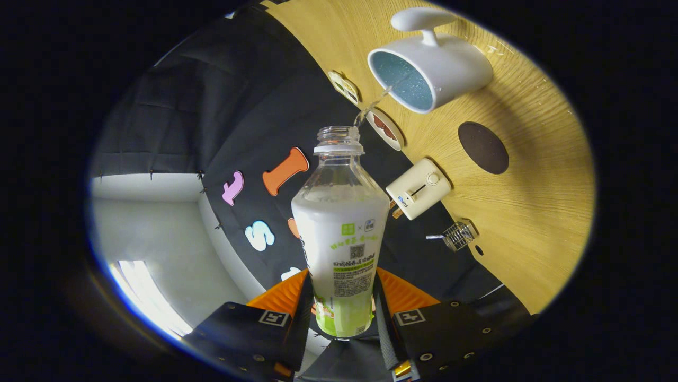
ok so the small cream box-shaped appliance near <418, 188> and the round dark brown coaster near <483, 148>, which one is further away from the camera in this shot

the small cream box-shaped appliance

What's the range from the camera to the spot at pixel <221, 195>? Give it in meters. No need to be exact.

1.04 m

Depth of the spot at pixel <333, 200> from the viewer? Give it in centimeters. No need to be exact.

8 cm

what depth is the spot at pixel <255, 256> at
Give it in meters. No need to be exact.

1.00 m

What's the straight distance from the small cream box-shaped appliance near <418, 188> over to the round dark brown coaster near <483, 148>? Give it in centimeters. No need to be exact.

20 cm

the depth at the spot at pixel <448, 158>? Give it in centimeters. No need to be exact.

29 cm

